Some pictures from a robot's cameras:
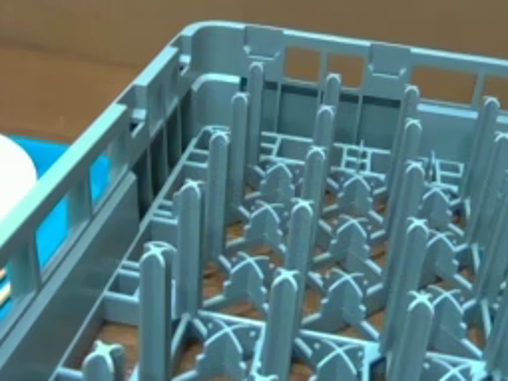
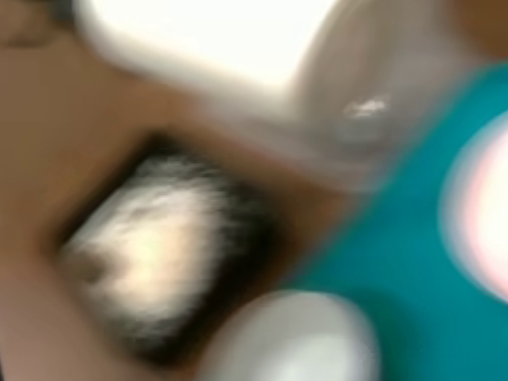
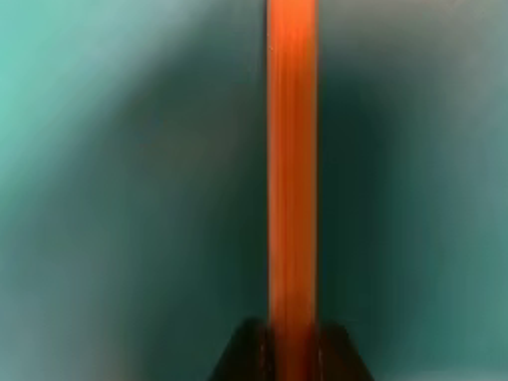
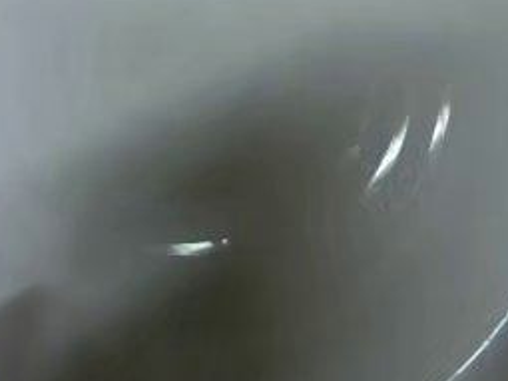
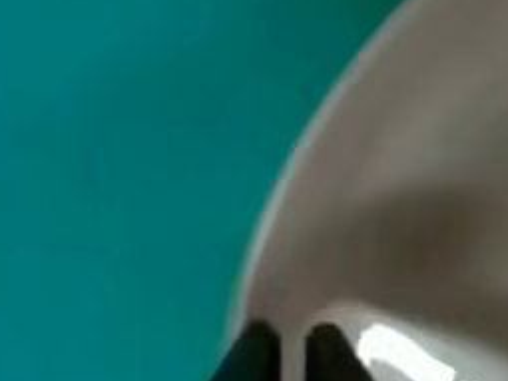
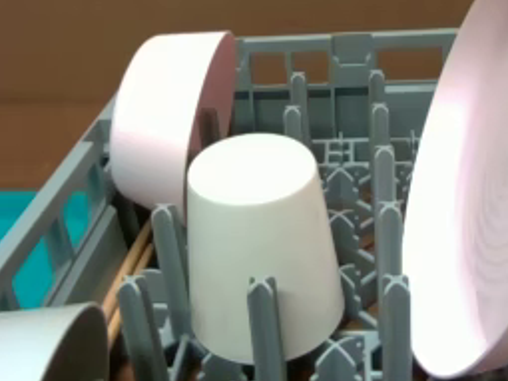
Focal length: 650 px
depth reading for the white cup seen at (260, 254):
27.2 centimetres
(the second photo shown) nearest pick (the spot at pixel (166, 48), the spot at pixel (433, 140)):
The spot at pixel (166, 48)
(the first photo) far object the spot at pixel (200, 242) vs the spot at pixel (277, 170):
The spot at pixel (277, 170)
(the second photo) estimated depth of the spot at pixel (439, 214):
50.9 centimetres
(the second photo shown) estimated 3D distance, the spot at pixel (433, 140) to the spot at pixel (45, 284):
46.9 centimetres
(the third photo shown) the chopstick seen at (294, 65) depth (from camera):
9.6 centimetres
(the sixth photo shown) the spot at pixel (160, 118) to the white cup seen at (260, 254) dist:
10.2 centimetres
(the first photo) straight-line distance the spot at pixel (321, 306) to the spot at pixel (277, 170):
11.9 centimetres
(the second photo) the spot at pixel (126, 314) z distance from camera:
64.7 centimetres
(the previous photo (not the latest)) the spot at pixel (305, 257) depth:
11.4 centimetres
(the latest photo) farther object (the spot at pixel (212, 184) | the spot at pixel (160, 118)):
The spot at pixel (160, 118)
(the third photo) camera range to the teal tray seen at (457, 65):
9.4 centimetres
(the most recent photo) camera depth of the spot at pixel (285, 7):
58.3 centimetres
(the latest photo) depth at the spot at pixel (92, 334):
20.1 centimetres
